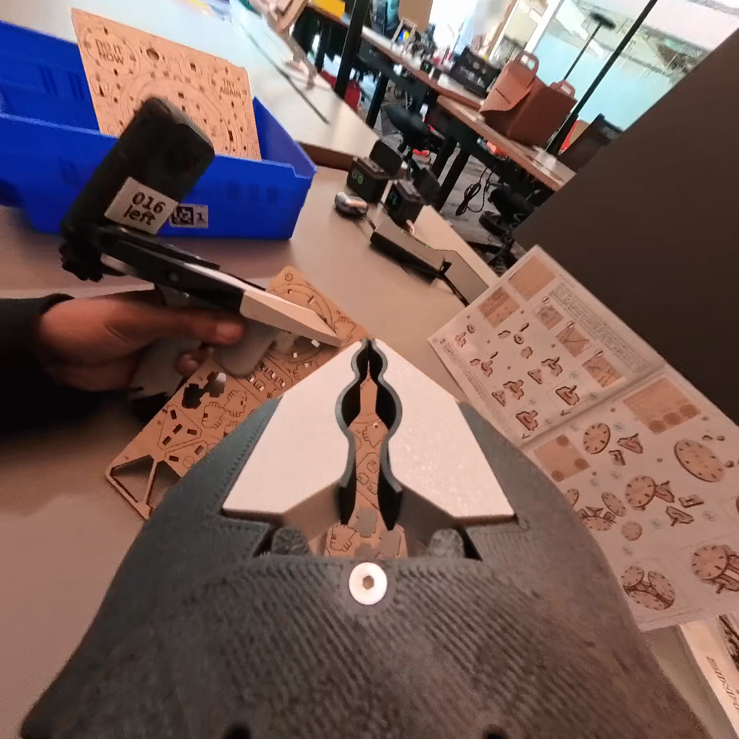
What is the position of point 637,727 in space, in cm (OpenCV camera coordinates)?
(3.2, 4.3, 3.7)

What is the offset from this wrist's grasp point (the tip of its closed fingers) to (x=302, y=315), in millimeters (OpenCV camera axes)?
(-42, -20, 42)

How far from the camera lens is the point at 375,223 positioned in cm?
58.8

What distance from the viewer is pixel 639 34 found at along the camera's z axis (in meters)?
3.91

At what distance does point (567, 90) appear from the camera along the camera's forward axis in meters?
1.74

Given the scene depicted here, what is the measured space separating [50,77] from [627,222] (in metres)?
0.65

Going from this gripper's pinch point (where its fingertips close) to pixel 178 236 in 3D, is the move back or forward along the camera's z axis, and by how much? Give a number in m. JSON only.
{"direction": "forward", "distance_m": 0.217}

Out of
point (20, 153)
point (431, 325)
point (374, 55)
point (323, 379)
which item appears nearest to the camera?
point (323, 379)

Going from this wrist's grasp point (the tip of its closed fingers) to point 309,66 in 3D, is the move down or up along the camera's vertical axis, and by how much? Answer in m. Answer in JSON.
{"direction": "up", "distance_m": 0.899}

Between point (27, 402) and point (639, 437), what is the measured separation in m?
0.48

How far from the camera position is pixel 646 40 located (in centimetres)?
381.3

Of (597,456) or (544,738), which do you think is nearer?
(544,738)

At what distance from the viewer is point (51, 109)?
0.36 metres

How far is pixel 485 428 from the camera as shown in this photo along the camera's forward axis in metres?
0.09

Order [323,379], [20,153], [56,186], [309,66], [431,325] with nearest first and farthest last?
[323,379] < [20,153] < [56,186] < [431,325] < [309,66]

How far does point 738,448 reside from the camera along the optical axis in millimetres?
248

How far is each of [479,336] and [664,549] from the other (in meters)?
0.26

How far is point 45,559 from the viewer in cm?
17.4

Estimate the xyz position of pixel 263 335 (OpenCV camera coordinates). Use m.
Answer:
(-0.068, -0.022, 0.199)

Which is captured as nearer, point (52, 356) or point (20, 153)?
point (52, 356)

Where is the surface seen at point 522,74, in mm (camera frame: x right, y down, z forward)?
(815, -1569, 1651)

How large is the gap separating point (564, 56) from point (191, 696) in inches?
272.85

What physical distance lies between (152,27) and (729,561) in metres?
1.31

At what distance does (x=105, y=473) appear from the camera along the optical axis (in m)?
0.21

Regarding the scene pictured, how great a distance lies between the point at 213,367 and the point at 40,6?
89.0 cm

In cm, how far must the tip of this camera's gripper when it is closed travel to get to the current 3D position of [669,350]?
30.6

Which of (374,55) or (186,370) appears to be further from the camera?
(374,55)
